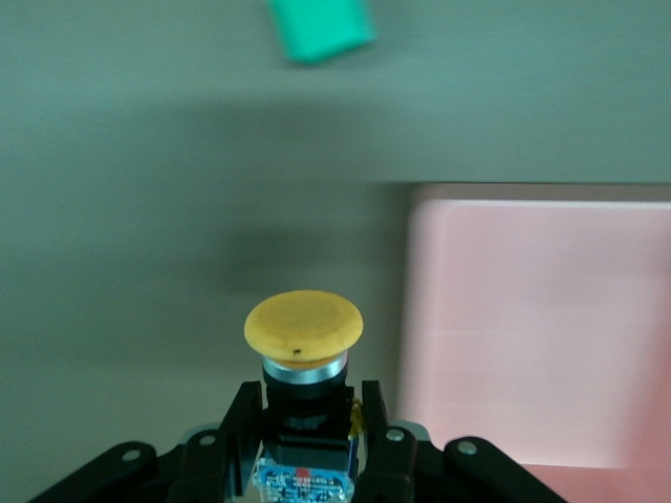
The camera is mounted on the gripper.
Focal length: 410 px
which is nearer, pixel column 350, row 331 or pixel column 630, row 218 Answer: pixel column 350, row 331
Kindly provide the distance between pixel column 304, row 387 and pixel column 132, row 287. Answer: 32.5 cm
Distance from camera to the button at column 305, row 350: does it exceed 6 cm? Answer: yes
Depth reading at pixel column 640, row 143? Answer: 30.8 cm
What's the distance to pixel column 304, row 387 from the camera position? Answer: 13.5 cm
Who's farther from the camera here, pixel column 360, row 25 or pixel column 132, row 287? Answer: pixel column 132, row 287
